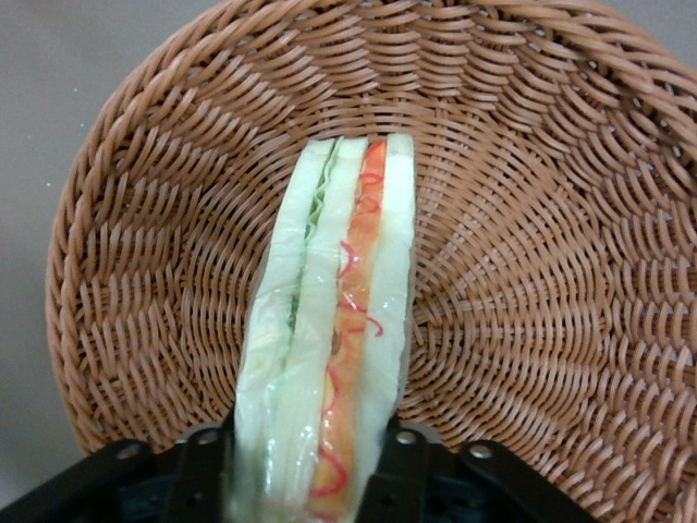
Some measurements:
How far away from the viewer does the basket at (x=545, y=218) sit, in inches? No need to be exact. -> 8 inches
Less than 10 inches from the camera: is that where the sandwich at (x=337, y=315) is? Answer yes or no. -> yes
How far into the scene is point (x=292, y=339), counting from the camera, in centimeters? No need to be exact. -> 12 centimeters
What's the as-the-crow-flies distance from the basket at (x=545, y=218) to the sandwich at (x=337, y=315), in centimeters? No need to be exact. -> 12 centimeters
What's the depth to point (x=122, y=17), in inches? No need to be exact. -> 8 inches
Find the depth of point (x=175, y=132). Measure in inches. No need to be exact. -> 7 inches
